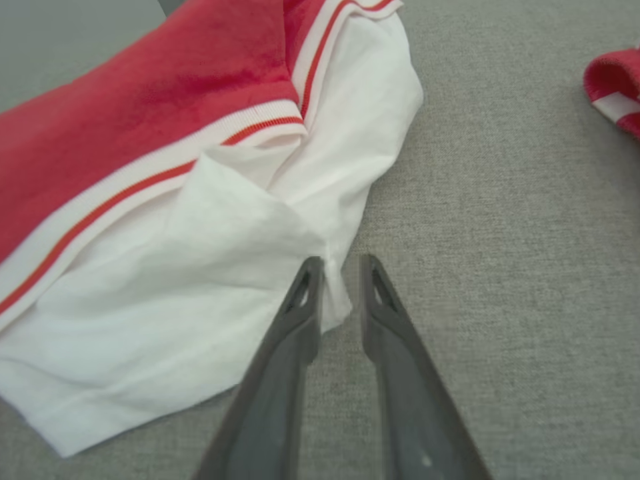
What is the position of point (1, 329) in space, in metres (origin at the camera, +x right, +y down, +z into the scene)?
(-0.111, 0.031, 0.113)

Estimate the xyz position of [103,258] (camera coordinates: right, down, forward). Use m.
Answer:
(-0.078, 0.007, 0.119)

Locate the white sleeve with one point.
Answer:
(136,201)

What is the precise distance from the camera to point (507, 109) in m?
0.165

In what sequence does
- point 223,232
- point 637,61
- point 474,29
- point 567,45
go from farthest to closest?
point 474,29 → point 567,45 → point 637,61 → point 223,232

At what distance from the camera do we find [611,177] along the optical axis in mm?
137

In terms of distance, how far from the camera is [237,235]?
0.104 m

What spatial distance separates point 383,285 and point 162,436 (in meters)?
0.094

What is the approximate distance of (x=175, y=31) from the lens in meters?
0.121

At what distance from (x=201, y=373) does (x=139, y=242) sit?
0.171ft

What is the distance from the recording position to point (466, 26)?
0.214 meters

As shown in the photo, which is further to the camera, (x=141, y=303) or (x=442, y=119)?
(x=442, y=119)

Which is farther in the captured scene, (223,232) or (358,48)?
(358,48)

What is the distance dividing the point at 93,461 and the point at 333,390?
8.7 cm

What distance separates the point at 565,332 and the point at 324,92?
0.129 metres

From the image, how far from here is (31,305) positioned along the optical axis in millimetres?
115

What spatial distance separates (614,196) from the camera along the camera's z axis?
0.434 ft

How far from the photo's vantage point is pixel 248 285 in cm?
11.2
